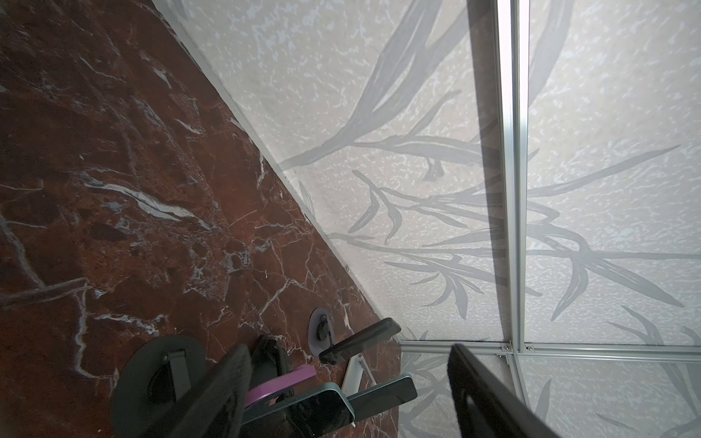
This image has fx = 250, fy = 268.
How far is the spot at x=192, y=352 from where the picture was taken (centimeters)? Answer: 27.9 centimeters.
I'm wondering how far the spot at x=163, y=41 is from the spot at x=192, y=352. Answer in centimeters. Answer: 35.7 centimeters.
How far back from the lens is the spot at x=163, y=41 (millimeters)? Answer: 310 millimeters.
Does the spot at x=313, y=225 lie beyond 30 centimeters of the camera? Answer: Yep.
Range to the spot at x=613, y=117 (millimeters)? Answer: 340 millimeters.
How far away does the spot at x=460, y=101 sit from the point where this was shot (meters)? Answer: 0.361 meters.
